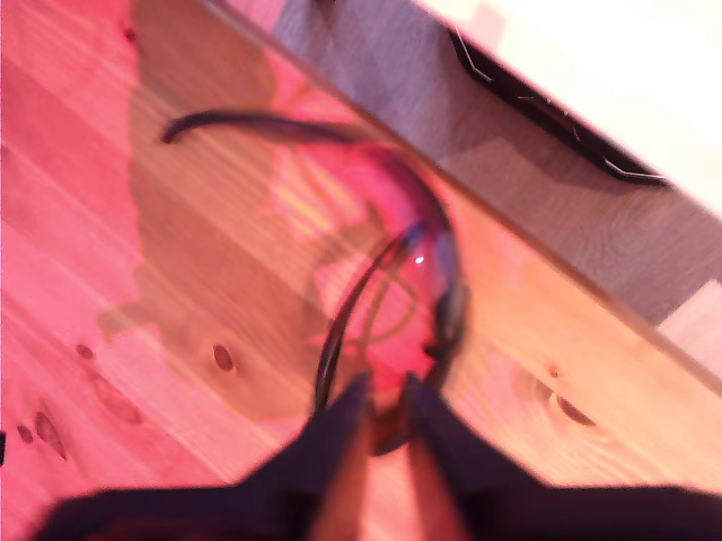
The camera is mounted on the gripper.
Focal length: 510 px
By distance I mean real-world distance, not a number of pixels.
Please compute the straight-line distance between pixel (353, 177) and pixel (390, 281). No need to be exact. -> Somewhere around 5 centimeters.
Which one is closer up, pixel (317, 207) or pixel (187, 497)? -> Closer: pixel (187, 497)
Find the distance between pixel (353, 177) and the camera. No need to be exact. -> It's about 22 centimeters away.
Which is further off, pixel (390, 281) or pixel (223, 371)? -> I'd go with pixel (223, 371).
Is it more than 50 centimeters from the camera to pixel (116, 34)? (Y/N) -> N.
